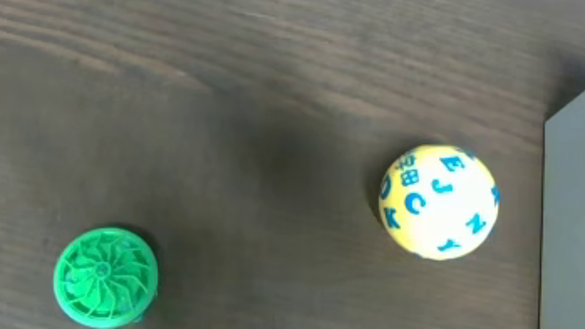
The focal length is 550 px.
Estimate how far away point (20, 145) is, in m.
0.321
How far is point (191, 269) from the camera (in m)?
0.311
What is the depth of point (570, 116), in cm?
35.5
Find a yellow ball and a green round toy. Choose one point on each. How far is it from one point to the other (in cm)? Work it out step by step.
Yellow ball: pixel (436, 188), depth ≈ 28.4 cm
Green round toy: pixel (104, 281), depth ≈ 27.6 cm
Offset in the image plane ≈ 17.7 cm
Depth offset = 28.4 - 27.6 = 0.8 cm
Distance = √(offset in the image plane² + depth offset²) = √(17.7² + 0.8²) = 17.7 cm
